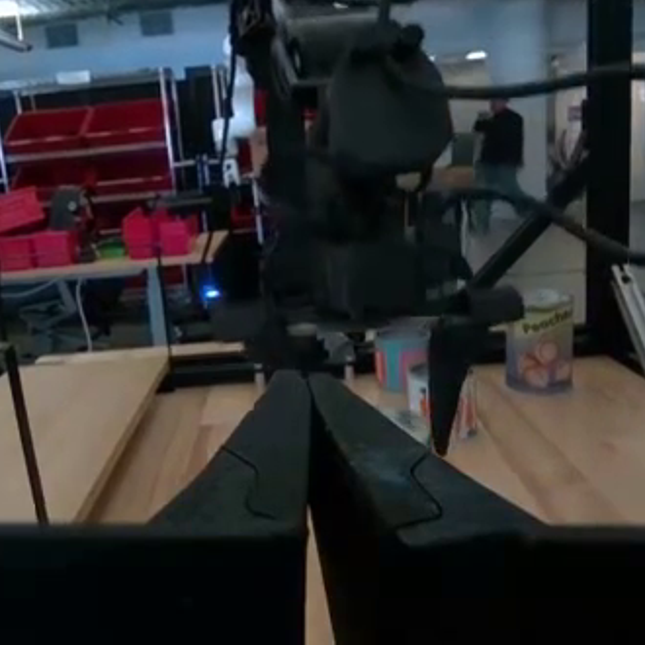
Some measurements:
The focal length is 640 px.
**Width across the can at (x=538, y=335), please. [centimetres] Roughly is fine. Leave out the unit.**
6

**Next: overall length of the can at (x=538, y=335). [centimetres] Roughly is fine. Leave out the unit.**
11

